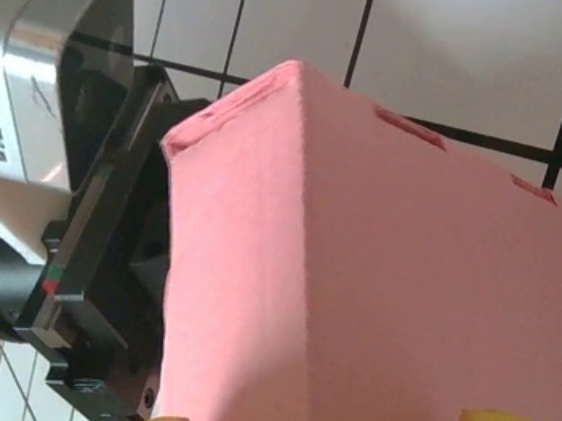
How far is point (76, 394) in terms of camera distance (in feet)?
0.536

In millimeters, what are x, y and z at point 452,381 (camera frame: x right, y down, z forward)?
(29, 28, 104)

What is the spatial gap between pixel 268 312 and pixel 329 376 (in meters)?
0.013

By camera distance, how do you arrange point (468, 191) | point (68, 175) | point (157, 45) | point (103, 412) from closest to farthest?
point (468, 191), point (68, 175), point (103, 412), point (157, 45)

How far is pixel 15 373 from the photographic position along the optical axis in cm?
57.6

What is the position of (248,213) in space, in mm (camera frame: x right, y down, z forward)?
(-5, 1, 102)

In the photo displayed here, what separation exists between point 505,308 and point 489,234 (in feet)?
0.050

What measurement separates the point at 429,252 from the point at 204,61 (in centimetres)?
26.9

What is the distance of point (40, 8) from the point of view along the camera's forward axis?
0.124 meters

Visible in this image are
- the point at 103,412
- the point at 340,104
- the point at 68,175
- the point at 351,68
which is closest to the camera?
the point at 340,104

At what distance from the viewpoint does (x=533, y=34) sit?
188mm

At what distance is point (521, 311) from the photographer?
12.8 centimetres

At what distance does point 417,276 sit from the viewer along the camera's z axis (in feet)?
0.349

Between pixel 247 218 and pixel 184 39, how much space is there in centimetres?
29.8

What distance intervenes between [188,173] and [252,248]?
0.028 meters

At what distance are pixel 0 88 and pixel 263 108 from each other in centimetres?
5.9

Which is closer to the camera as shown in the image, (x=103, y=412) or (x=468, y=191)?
(x=468, y=191)

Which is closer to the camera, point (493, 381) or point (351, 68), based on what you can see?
point (493, 381)

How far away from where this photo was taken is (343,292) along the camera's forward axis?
0.092 metres

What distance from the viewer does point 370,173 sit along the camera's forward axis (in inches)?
4.17

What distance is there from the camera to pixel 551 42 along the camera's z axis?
0.599ft

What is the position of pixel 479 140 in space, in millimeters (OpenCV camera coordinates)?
(64, -23, 200)
